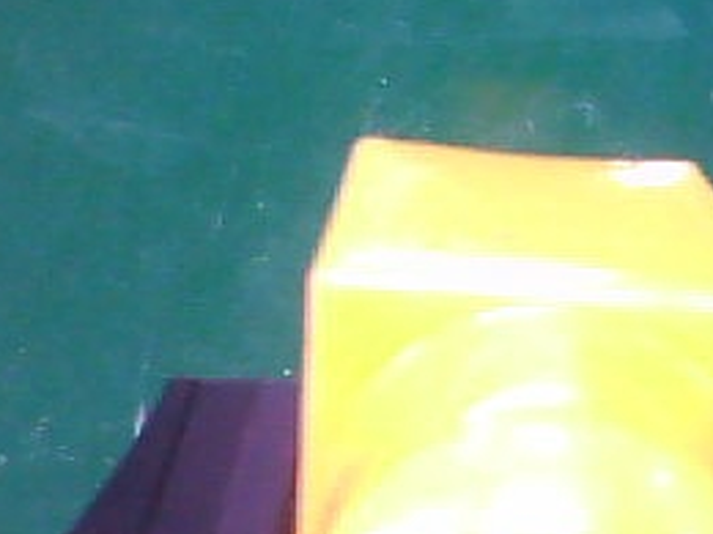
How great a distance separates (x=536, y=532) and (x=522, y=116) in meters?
0.172

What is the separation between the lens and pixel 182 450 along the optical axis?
0.108 meters

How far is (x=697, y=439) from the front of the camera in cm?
8.8

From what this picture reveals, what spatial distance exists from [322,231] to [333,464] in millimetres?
160

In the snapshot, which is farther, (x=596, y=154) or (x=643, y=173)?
(x=596, y=154)

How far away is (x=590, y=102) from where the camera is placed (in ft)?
0.792

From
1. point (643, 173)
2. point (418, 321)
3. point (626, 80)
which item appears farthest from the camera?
point (626, 80)

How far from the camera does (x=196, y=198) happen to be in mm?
252

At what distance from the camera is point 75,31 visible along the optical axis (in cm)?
24.9

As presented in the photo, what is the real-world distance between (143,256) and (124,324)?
0.013 meters

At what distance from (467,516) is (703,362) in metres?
0.023

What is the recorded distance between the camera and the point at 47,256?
10.09 inches

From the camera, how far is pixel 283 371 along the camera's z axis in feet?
0.834

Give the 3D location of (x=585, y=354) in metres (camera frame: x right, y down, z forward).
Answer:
(0.015, 0.006, 0.092)

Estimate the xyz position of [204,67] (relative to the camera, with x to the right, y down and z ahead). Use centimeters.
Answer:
(-2.7, -3.6, 24.8)

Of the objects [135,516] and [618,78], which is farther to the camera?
[618,78]

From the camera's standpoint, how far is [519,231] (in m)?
0.106

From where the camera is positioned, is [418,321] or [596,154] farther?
[596,154]

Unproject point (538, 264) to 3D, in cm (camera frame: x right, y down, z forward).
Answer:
(1.3, 0.0, 9.9)

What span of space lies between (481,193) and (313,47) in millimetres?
135

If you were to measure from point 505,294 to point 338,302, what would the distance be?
0.012 meters

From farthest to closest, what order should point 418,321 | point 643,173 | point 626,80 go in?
point 626,80
point 643,173
point 418,321

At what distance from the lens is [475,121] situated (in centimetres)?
24.4
